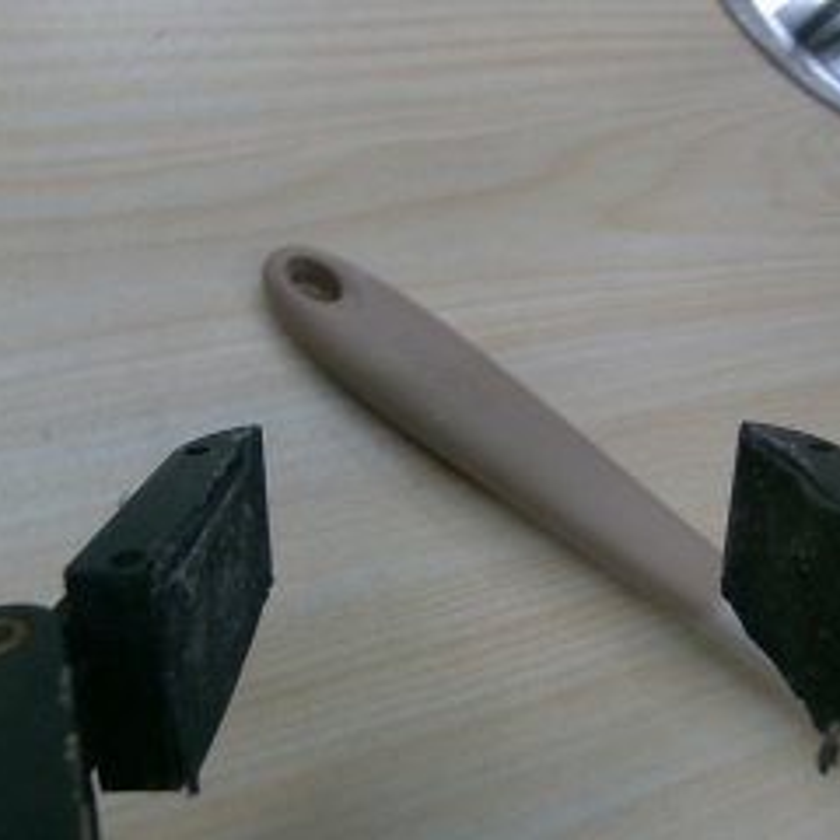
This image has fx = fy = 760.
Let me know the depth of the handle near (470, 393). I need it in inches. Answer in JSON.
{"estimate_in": 6.6}
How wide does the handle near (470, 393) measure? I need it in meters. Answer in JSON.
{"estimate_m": 0.023}
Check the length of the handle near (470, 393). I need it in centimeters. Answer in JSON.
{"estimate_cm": 12.3}
